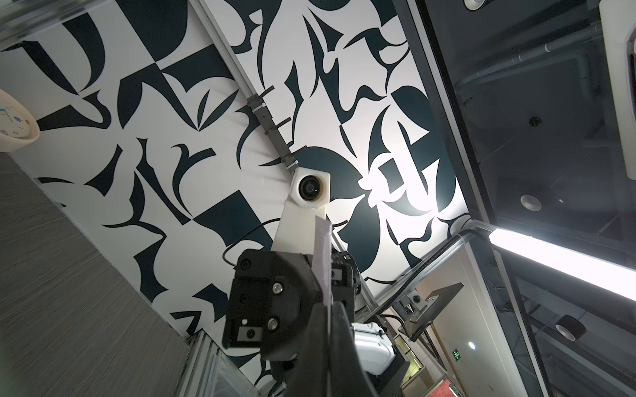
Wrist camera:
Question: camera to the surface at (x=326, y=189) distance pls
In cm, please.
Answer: 19.2 cm.

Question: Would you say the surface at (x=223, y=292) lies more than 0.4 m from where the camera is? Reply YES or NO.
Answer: YES.

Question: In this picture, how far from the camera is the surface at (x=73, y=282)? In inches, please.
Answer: 15.5 in.

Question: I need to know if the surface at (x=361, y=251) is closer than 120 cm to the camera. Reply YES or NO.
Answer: YES.

